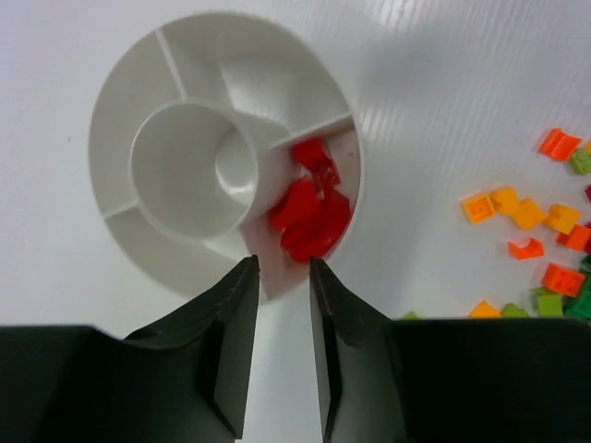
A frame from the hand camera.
how long is the small red plastic brick at pixel (298,205)
Reply in plain English.
Physically, the small red plastic brick at pixel (298,205) is about 1.3 inches in length.

How wide is the small red plastic brick at pixel (298,205) from the gripper's point of view? Reply in plain English.
The real width of the small red plastic brick at pixel (298,205) is roughly 0.7 inches.

depth of the small red plastic brick at pixel (298,205)
Reply in plain English.
Measured from the camera, the small red plastic brick at pixel (298,205) is 8.4 inches away.

